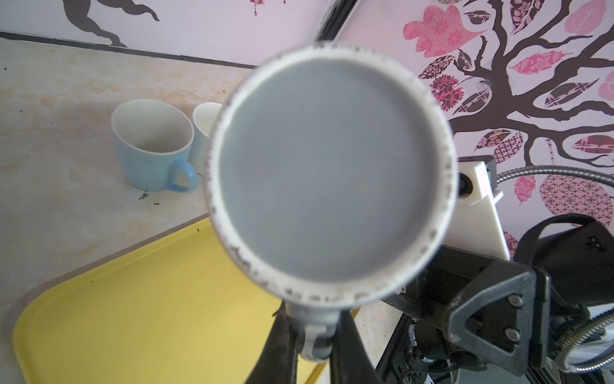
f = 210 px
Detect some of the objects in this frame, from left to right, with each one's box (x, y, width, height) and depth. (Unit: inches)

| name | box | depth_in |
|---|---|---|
| yellow tray | [12, 219, 268, 165] | 10.4 |
| light blue mug | [111, 100, 88, 93] | 11.2 |

